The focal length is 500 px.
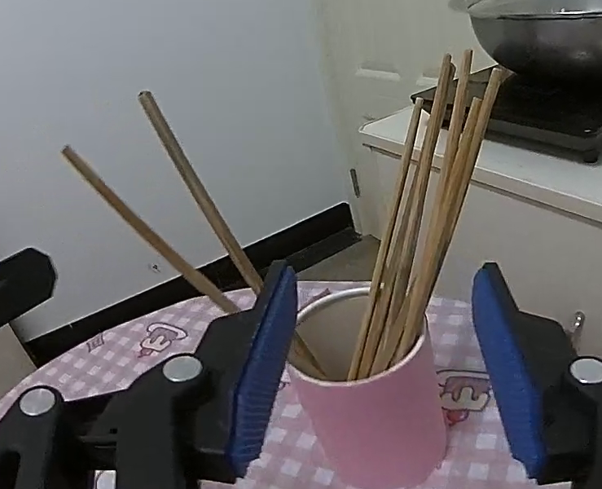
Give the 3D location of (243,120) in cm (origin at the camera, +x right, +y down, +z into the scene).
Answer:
(-20.2, -42.1, 169.9)

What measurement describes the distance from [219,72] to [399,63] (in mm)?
622

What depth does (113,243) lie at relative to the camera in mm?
1667

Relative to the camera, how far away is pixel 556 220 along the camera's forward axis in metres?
0.426

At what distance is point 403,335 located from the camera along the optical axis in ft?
0.878

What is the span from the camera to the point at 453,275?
0.623 meters

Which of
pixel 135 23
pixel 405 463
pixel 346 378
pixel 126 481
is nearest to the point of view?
pixel 126 481

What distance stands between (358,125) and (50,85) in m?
1.039

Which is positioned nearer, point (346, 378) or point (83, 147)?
point (346, 378)

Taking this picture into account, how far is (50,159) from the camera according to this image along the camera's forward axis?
1479 millimetres

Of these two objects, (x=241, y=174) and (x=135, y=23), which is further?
(x=241, y=174)

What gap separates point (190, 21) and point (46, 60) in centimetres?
49.1

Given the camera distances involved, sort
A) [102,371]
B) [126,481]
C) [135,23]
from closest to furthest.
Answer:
[126,481]
[102,371]
[135,23]

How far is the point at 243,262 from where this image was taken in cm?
26.1

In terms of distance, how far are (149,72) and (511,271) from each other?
53.32 inches

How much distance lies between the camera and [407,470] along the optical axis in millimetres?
277

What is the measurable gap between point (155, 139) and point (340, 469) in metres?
1.480

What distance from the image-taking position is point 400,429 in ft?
0.848

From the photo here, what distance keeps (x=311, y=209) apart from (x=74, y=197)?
2.904 ft

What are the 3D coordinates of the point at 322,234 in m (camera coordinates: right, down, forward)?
(0.083, -0.040, 1.986)

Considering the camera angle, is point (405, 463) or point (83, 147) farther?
point (83, 147)

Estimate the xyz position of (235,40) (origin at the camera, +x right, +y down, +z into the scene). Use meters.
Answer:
(-0.233, -0.668, 1.579)

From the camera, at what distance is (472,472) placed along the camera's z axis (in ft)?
0.918
